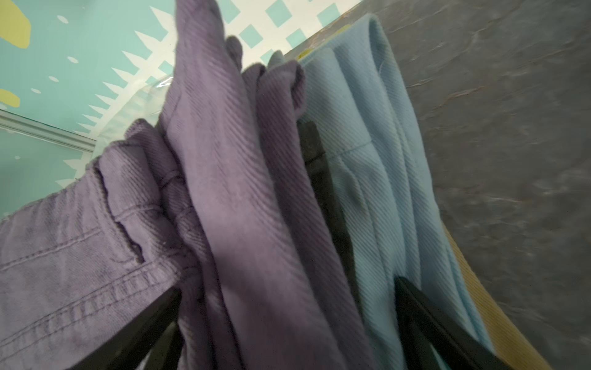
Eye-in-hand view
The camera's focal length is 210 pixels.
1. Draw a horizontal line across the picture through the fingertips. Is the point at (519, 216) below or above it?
above
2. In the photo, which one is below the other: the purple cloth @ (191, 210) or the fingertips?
the fingertips
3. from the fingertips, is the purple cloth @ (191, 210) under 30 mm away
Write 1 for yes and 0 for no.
0
